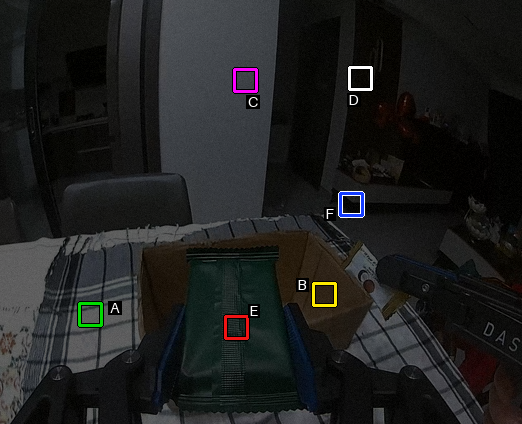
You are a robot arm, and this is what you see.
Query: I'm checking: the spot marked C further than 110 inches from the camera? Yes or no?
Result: No
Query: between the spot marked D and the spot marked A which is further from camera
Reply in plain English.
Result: Ranking the spot marked D and the spot marked A by depth, the farther comes out as the spot marked D.
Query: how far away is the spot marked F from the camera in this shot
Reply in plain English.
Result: The distance between the camera and the spot marked F comes out to 96.0 inches.
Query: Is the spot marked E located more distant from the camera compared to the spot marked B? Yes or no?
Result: No
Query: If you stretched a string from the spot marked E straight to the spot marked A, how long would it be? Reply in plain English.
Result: The straight-line distance between the spot marked E and the spot marked A is 14.9 inches.
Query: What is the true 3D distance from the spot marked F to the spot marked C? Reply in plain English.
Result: As the crow flies, the spot marked F to the spot marked C is 66.4 inches.
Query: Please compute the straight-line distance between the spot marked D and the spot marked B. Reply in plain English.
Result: The estimated distance from the spot marked B to the spot marked D is 96.9 inches.
